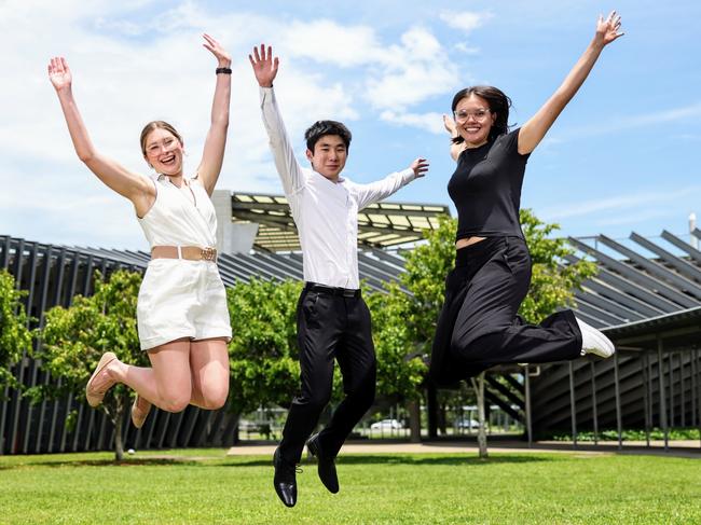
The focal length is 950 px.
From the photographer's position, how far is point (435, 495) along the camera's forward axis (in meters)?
18.1

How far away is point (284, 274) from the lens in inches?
1703

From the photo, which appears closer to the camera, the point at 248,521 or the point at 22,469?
the point at 248,521

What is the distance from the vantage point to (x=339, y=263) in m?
5.70

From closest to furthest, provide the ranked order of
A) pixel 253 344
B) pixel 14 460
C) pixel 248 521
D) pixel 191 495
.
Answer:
pixel 248 521 < pixel 191 495 < pixel 253 344 < pixel 14 460

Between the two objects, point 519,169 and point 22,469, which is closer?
point 519,169

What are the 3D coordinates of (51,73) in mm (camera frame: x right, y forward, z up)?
(-1708, 5406, 1077)

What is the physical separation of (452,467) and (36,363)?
58.8 feet

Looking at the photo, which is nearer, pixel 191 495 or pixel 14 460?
pixel 191 495

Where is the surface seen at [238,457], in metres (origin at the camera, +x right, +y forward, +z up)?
(-4.08, 34.62, -7.14)

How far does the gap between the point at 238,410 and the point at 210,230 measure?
2230 centimetres

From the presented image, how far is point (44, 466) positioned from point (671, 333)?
20.2m

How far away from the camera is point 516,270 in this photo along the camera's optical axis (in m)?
5.41

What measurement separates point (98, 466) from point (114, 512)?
14.5 meters

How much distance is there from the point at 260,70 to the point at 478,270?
175cm

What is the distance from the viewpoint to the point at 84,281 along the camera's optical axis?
3850cm

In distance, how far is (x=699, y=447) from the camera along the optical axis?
3281cm

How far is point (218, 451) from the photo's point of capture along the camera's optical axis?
4191 cm

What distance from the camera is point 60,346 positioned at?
31.3 meters

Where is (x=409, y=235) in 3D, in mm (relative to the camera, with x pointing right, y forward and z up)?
(3225, 51969, 1479)

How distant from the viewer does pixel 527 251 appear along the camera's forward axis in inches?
219

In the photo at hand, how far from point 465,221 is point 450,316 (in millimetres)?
579

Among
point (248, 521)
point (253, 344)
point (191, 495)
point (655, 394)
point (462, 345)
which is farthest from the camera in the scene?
point (655, 394)
